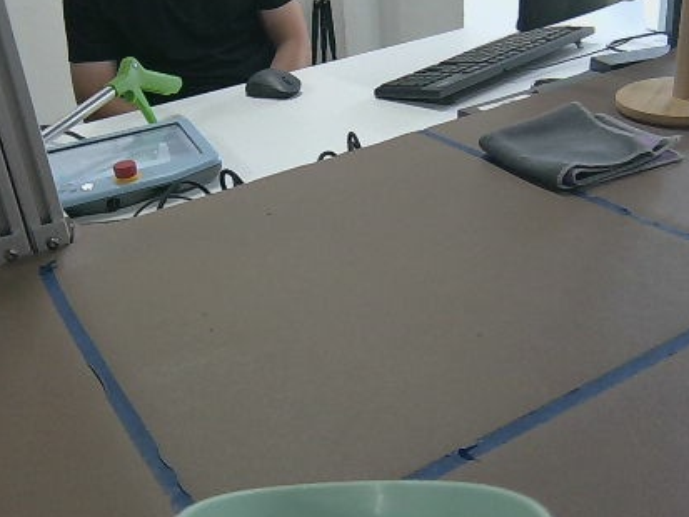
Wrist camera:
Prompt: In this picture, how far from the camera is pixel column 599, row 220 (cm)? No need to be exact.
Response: 59 cm

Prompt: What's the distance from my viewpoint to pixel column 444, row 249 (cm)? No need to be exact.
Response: 57 cm

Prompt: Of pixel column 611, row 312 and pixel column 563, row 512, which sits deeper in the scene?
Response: Pixel column 611, row 312

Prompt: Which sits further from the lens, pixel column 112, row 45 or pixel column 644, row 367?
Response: Pixel column 112, row 45

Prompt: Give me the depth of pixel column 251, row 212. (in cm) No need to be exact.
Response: 66 cm

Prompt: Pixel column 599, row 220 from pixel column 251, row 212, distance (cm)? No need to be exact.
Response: 28 cm

